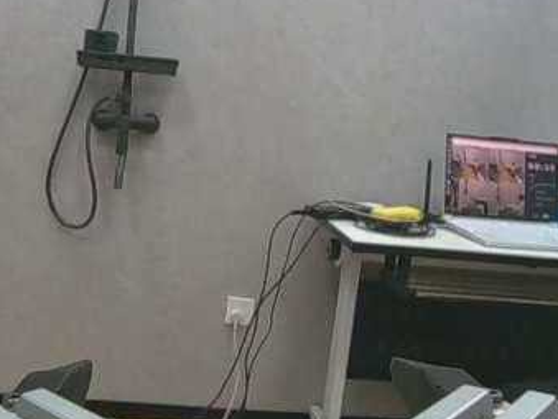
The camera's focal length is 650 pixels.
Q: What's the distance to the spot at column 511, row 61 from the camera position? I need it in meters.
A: Around 2.02 m.
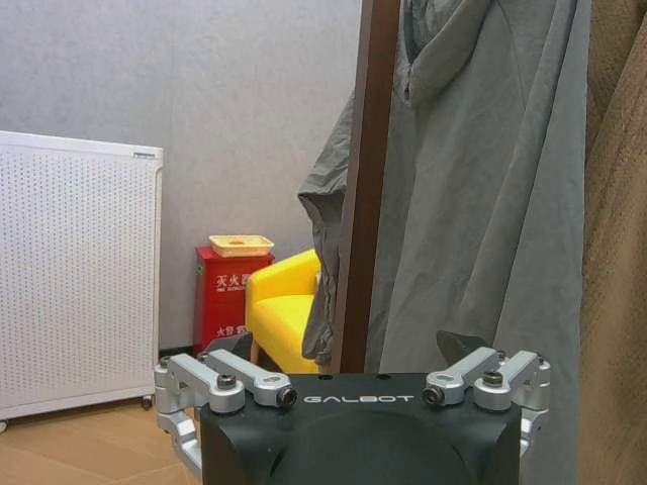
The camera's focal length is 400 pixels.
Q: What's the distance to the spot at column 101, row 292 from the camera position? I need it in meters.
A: Around 1.26 m.
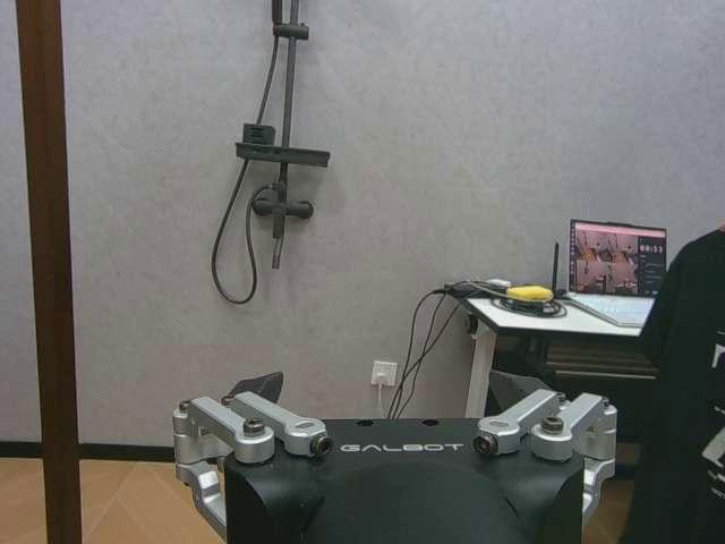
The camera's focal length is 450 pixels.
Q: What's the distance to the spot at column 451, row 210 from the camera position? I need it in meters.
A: Around 1.51 m.
